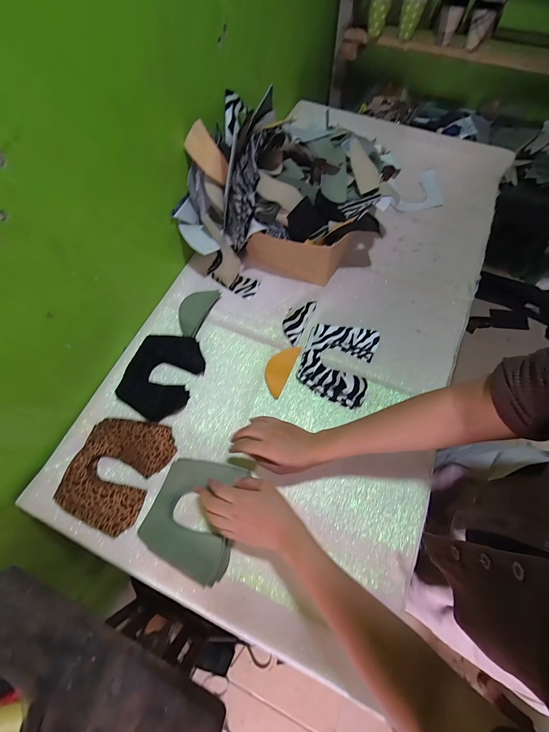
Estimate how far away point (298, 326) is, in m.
0.597
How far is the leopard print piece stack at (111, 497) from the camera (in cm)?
48.1
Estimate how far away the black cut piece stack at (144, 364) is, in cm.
55.2
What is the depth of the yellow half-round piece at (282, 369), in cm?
56.4
